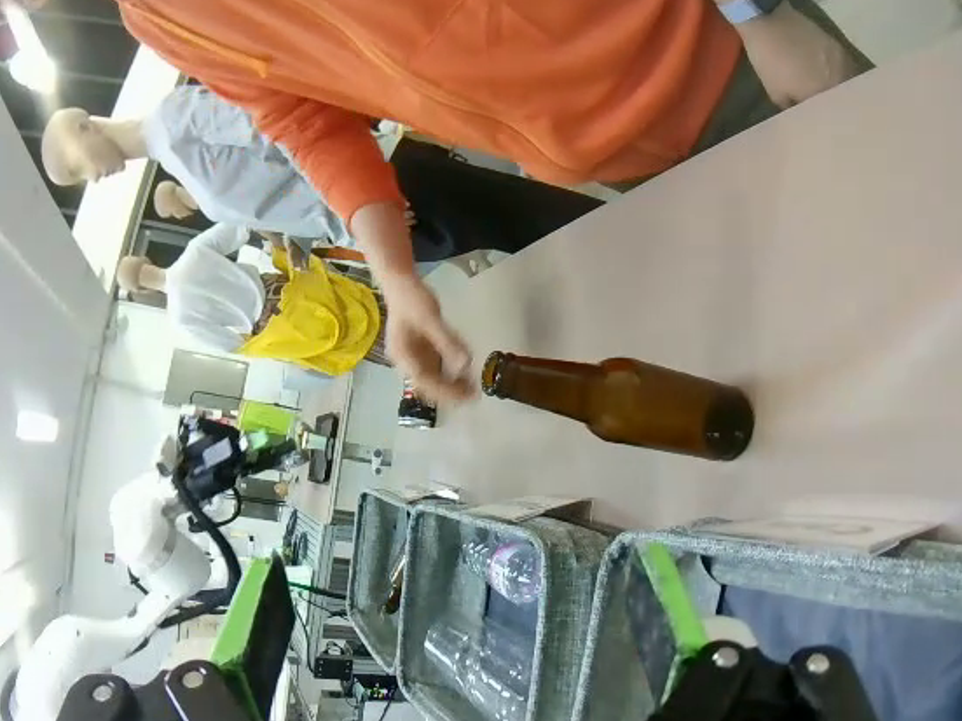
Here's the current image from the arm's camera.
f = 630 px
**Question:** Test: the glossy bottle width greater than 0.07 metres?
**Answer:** nope

